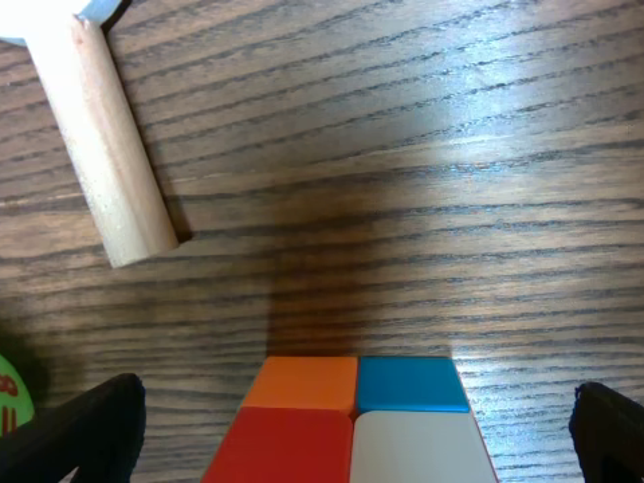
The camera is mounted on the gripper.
What is the depth value of pixel (4, 420)?
A. 5.0 cm B. 10.1 cm
B.
Depth reading at pixel (545, 271)?
A. 10.4 cm B. 14.8 cm
A.
At what distance from the camera does pixel (303, 392) appear?
A. 6.5 cm B. 21.9 cm C. 9.8 cm D. 14.6 cm
C.
Please report the distance between the lens and pixel (279, 285).
A. 11.3 cm B. 20.2 cm
A.
What is the depth value of pixel (305, 129)?
A. 90.9 cm B. 10.5 cm C. 21.6 cm D. 44.3 cm
B.
